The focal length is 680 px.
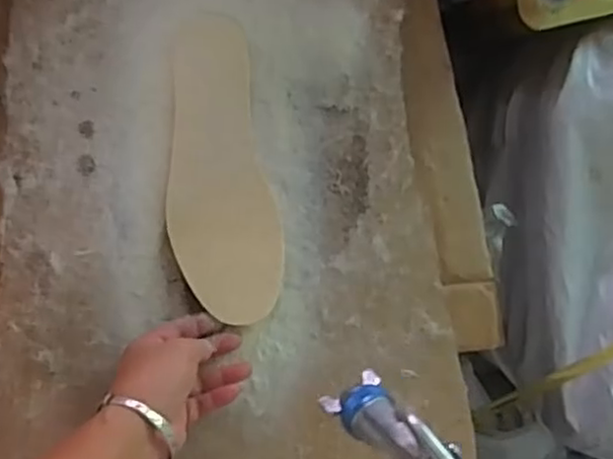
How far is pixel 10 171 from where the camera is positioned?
0.54 meters

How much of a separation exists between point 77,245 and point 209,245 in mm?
110

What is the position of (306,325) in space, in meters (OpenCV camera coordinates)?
(-0.002, 0.079, 0.566)

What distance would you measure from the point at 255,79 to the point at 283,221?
12.8 centimetres

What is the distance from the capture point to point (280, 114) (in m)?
0.59

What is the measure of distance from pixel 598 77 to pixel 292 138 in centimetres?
29.0

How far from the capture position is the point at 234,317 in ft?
1.78

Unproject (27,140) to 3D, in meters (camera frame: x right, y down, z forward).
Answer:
(-0.239, -0.076, 0.551)

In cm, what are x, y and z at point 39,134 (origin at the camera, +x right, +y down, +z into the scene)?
(-22.8, -8.1, 55.2)

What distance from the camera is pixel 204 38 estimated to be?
23.17 inches

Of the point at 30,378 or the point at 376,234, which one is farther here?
the point at 376,234

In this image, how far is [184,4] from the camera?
0.59 m

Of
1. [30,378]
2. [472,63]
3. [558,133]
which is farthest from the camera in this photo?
[472,63]

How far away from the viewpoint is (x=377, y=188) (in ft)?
1.96

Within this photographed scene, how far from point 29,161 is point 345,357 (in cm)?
31.2

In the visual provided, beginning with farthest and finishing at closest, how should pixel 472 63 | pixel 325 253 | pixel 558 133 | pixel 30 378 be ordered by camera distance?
pixel 472 63, pixel 558 133, pixel 325 253, pixel 30 378

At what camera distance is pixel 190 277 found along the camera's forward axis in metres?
0.55

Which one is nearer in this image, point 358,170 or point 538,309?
point 358,170

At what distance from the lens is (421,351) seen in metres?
0.58

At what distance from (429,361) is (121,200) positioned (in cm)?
29.0

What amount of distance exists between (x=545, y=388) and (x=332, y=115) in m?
0.33

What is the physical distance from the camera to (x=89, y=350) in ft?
1.74

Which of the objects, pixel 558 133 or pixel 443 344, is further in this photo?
pixel 558 133
